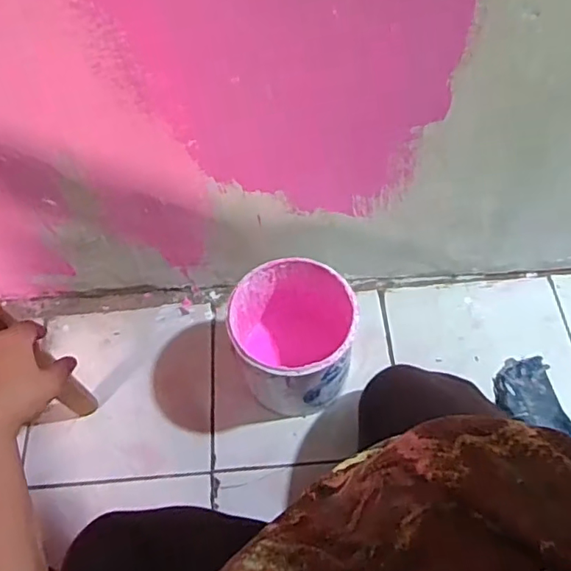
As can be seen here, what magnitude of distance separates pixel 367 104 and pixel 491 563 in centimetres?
52.4

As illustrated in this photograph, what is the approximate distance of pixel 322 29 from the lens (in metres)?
0.57

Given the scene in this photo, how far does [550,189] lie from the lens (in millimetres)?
780

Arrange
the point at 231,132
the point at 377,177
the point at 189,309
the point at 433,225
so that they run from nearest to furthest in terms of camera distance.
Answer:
the point at 231,132, the point at 377,177, the point at 433,225, the point at 189,309

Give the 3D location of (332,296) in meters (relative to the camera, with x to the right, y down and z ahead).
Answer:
(0.067, 0.015, 0.803)

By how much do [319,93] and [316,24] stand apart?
0.09 meters

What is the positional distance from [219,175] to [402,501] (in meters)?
0.53

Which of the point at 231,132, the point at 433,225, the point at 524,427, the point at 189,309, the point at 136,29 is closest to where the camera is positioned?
the point at 524,427

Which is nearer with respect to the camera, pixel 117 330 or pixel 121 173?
pixel 121 173

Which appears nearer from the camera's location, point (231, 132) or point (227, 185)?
point (231, 132)

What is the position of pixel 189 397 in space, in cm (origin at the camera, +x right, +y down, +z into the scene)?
(-15.3, 17.9, 89.9)

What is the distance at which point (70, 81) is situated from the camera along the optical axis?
614mm

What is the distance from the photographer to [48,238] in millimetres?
845

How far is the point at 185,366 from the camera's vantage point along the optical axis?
922 millimetres

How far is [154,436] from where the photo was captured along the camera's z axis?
86.3 centimetres

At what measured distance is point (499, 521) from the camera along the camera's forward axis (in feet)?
0.88

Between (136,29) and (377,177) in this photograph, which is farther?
(377,177)

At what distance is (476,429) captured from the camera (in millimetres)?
328

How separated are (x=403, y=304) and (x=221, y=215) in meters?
0.35

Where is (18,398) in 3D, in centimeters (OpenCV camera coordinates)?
(-21.3, 9.0, 45.0)

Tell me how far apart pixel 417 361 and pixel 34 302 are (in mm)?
667

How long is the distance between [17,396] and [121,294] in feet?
1.85

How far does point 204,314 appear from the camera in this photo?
952 mm
